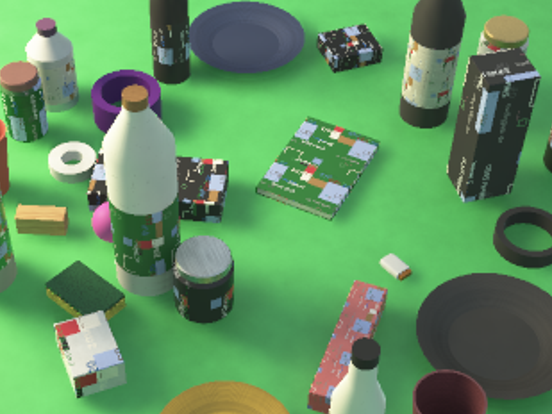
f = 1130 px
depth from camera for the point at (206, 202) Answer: It's roughly 1.58 meters from the lens.
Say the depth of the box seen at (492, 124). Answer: Maybe 1.55 meters.
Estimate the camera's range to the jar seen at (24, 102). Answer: That's 1.65 meters.
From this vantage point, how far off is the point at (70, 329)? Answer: Estimated at 1.41 meters.
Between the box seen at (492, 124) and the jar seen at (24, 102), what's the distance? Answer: Roughly 0.67 meters in a straight line.
